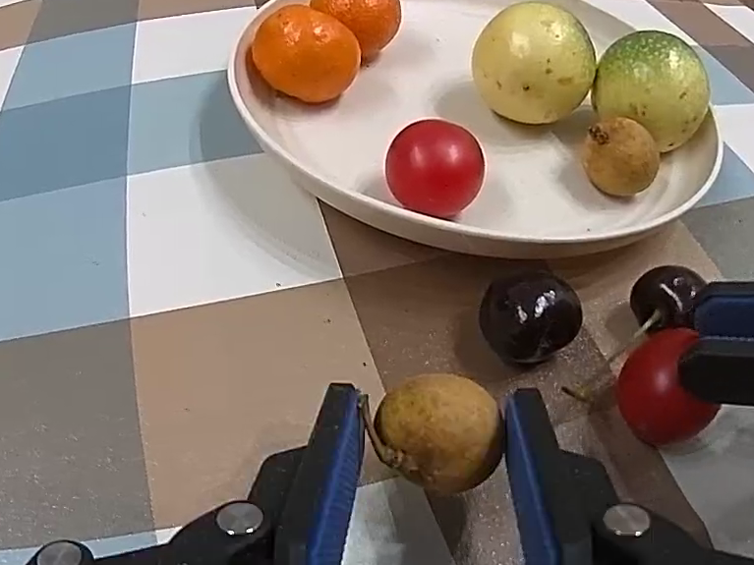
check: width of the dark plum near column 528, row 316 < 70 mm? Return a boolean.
true

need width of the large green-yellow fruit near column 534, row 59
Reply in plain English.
I'd put it at 52 mm.

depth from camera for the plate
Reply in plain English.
Its depth is about 233 mm.

